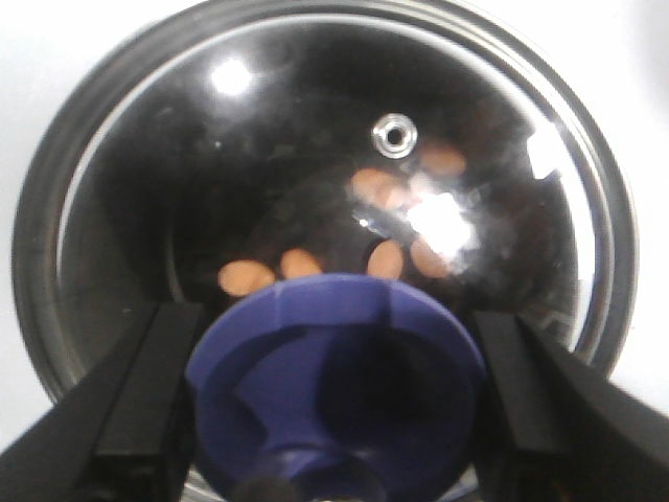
- Any idea how far the spot at pixel (186, 104) is from the spot at pixel (584, 401)? [centimetres]
- 17.6 cm
- Give the 3D distance separating the spot at pixel (222, 440) and the spot at pixel (280, 208). [centimetres]
- 15.7 cm
- Range to the spot at pixel (439, 470)? [centimetres]
- 9.5 cm
- Along the viewing direction, how far away is the spot at pixel (280, 208)? [centimetres]
- 24.7 cm
- What depth does the camera see the spot at pixel (186, 104) at? [centimetres]
- 20.4 cm
- The spot at pixel (358, 242) — depth? [centimetres]
- 24.4 cm
